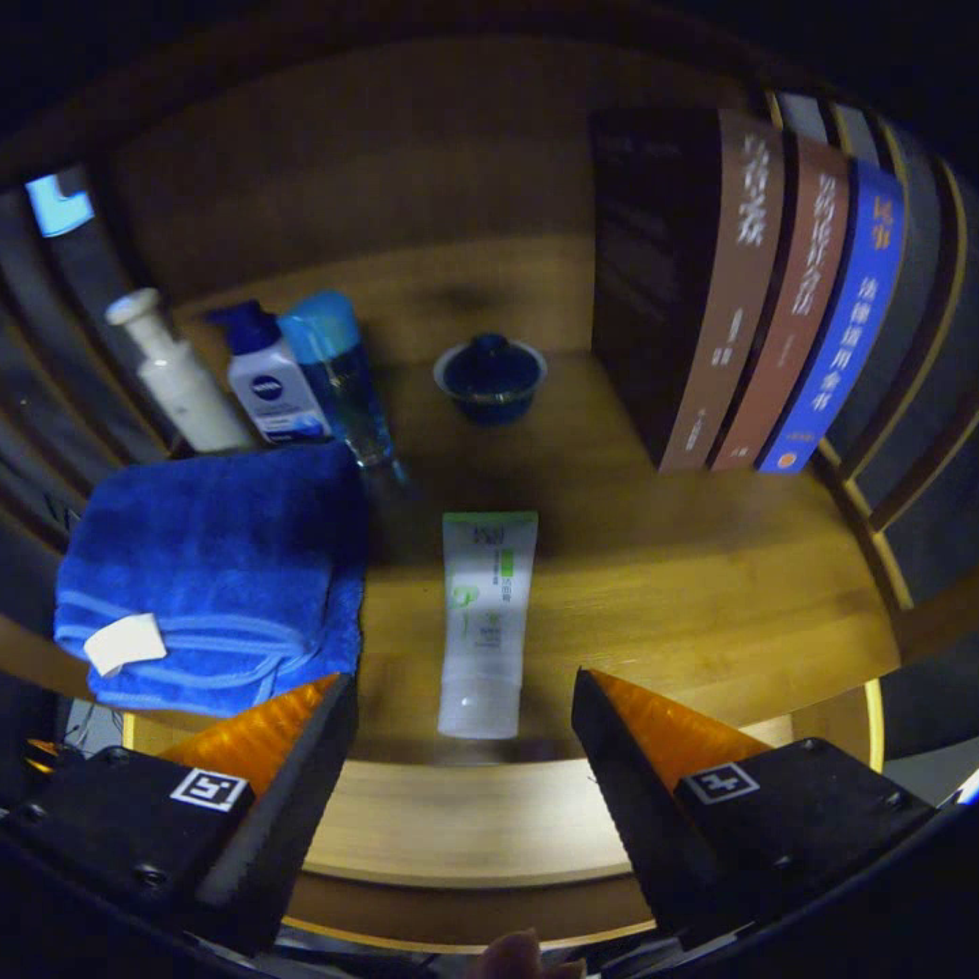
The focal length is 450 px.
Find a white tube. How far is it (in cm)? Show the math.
Pixel: (483, 622)
Endpoints: (447, 625), (526, 627)
Size in the image = √((526 - 447)² + (627 - 625)²) = 79 px
Actual size ≈ 4.0 cm
Depth = focal length · actual size / size in the image = 450 · 4.0 / 79 = 22.8 cm
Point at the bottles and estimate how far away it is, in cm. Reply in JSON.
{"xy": [265, 380], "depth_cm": 26.2}
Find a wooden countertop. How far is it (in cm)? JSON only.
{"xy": [675, 586], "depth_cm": 22.6}
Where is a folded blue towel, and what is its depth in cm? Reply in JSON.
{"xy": [210, 577], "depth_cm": 18.8}
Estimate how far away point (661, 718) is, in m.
0.102
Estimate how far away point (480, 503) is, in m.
0.277
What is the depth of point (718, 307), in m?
0.166
